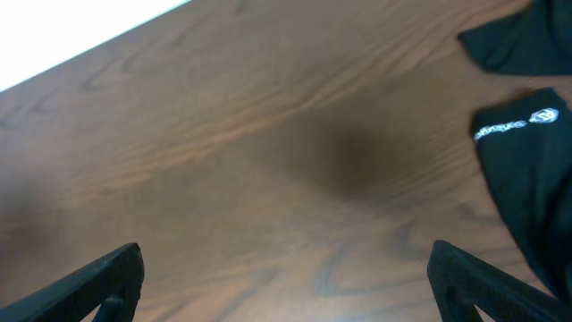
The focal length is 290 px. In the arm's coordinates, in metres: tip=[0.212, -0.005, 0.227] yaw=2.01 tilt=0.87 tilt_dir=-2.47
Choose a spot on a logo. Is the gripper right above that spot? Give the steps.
Logo: at (547, 115)
Going straight down, the gripper lands at: (345, 280)
Error right in the image ~ 0.213 m
Error up in the image ~ 0.150 m
Image right, in the arm's axes = (cos(yaw), sin(yaw)) = (cos(2.01), sin(2.01)) = (-0.425, 0.905)
Image up, in the arm's axes = (-sin(yaw), cos(yaw)) = (-0.905, -0.425)
Move = error right * image right + error up * image up = 0.213 * (-0.425, 0.905) + 0.150 * (-0.905, -0.425) = (-0.226, 0.129) m
Goal = tip + move = (0.212, -0.005) + (-0.226, 0.129) = (-0.014, 0.124) m
Length of the move = sqrt((-0.226)**2 + 0.129**2) = 0.260 m
Lined up (within 0.02 m)? 0.260 >= 0.02, so no
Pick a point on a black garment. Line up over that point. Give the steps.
Black garment: at (521, 45)
Going straight down, the gripper lands at: (345, 280)
Error right in the image ~ 0.228 m
Error up in the image ~ 0.257 m
Image right, in the arm's axes = (cos(yaw), sin(yaw)) = (cos(2.01), sin(2.01)) = (-0.425, 0.905)
Image up, in the arm's axes = (-sin(yaw), cos(yaw)) = (-0.905, -0.425)
Move = error right * image right + error up * image up = 0.228 * (-0.425, 0.905) + 0.257 * (-0.905, -0.425) = (-0.329, 0.097) m
Goal = tip + move = (0.212, -0.005) + (-0.329, 0.097) = (-0.117, 0.092) m
Length of the move = sqrt((-0.329)**2 + 0.097**2) = 0.343 m
Already lined up (within 0.02 m)? 0.343 >= 0.02, so no
